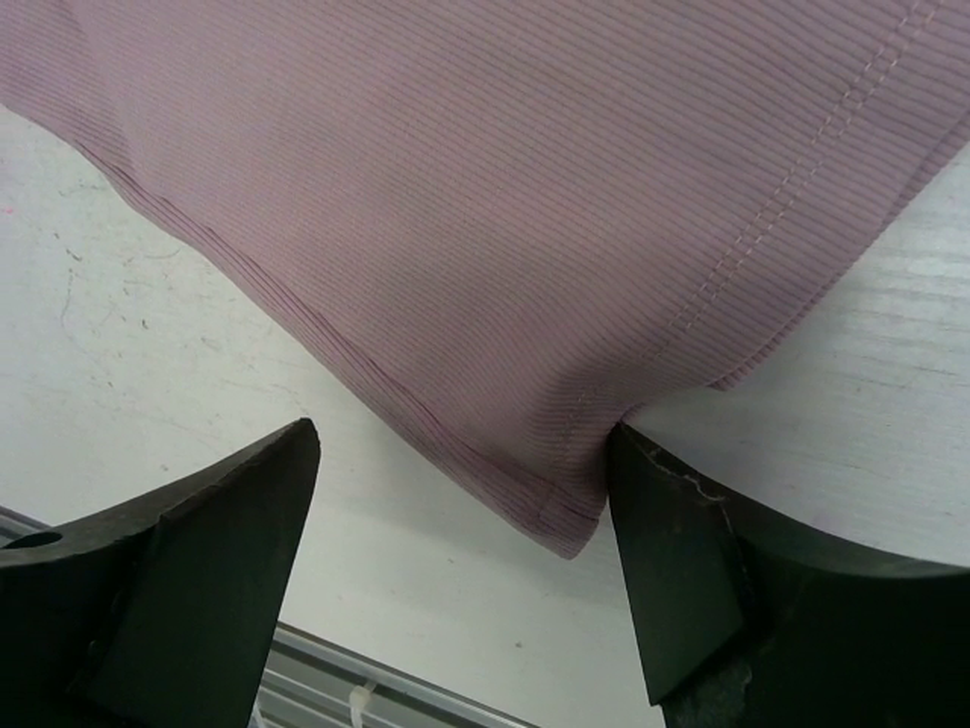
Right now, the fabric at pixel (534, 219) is 57 millimeters from the gripper tips.
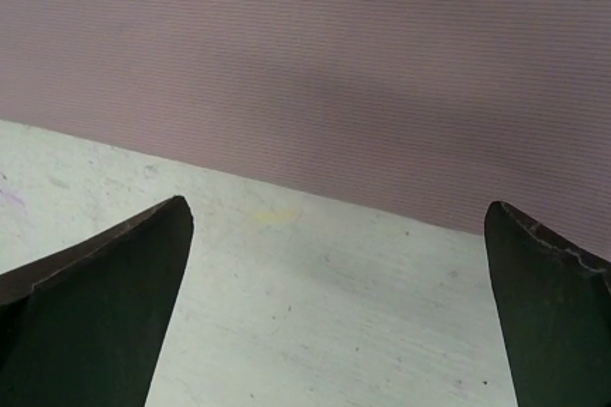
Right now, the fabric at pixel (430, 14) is 82 millimeters from the gripper tips.
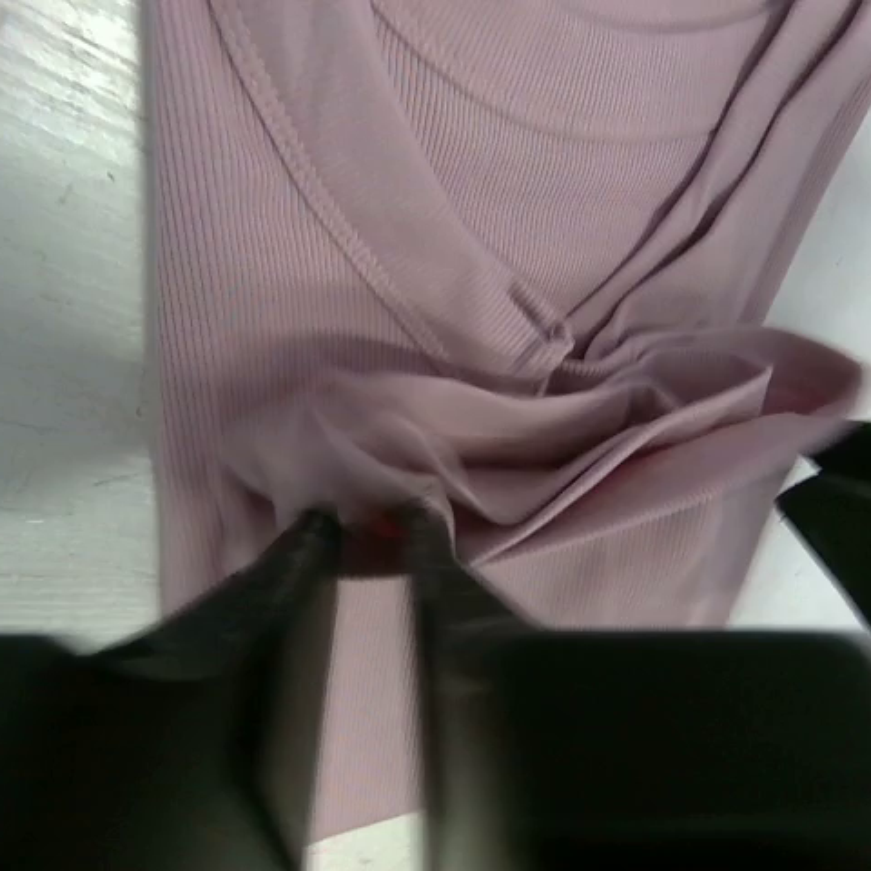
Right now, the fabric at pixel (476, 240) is 74 millimeters from the gripper tips.
